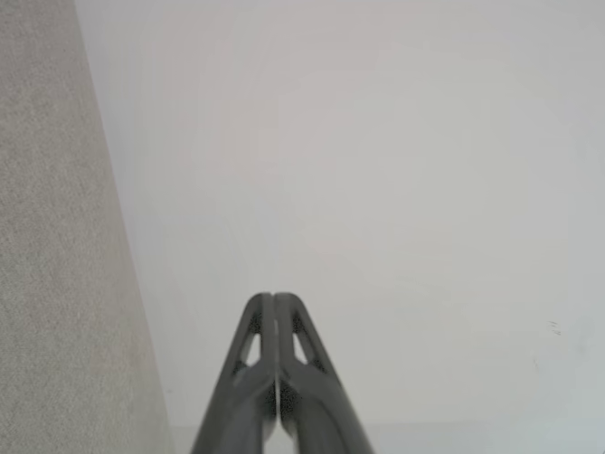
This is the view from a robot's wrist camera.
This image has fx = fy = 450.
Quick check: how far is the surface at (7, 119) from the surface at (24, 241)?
6.7 cm
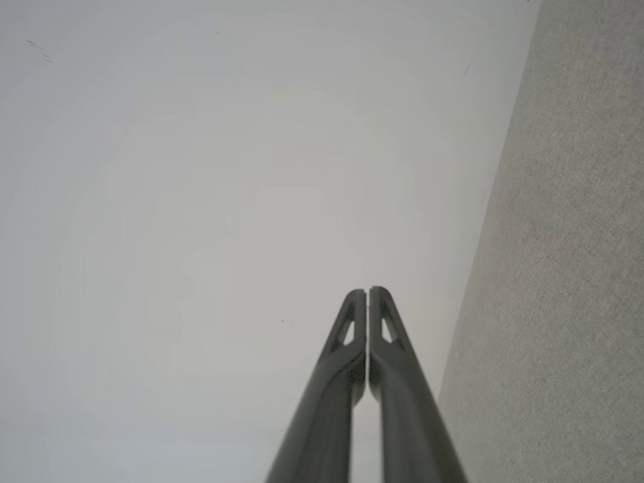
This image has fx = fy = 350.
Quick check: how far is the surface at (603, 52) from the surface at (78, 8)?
56.7 cm
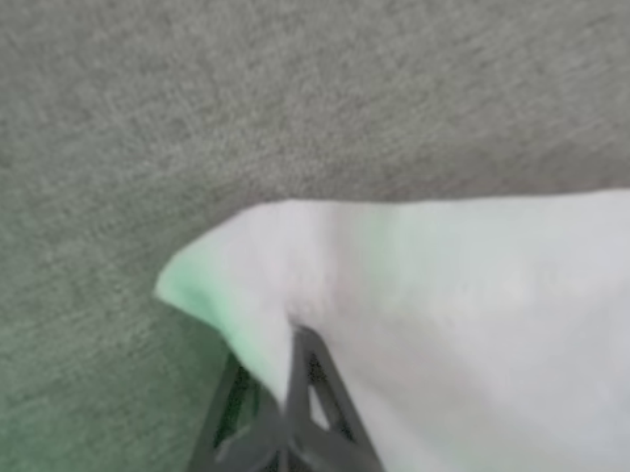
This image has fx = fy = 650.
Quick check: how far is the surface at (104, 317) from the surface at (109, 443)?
2.1 cm
